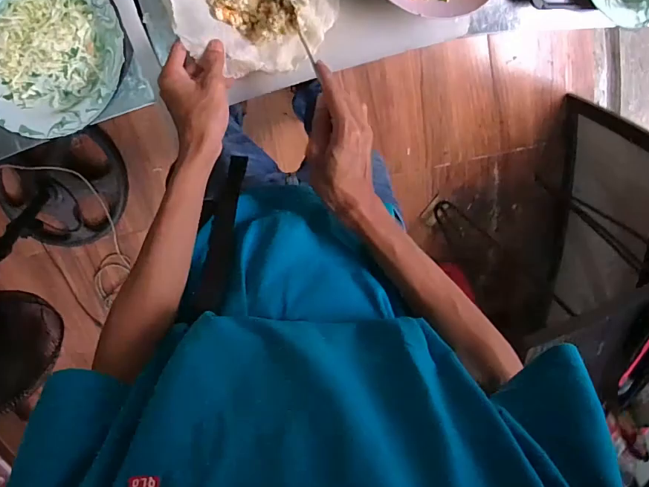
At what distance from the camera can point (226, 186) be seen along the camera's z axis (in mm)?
550

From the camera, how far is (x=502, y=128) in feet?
4.660

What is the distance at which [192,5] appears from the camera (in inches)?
17.02

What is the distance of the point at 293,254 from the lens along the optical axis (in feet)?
1.537

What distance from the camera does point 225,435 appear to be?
10.31 inches

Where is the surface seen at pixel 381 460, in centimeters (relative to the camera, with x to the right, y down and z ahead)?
(4.0, 12.3, 24.2)

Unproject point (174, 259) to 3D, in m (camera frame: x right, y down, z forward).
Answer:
(-0.138, 0.016, 0.406)

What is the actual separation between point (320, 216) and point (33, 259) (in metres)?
1.434

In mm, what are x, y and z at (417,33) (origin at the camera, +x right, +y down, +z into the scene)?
(124, -242, 497)

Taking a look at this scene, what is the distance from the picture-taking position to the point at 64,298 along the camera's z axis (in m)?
1.513

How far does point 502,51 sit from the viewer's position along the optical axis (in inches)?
50.23

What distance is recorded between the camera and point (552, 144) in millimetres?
1501

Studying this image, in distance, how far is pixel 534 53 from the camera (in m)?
1.286
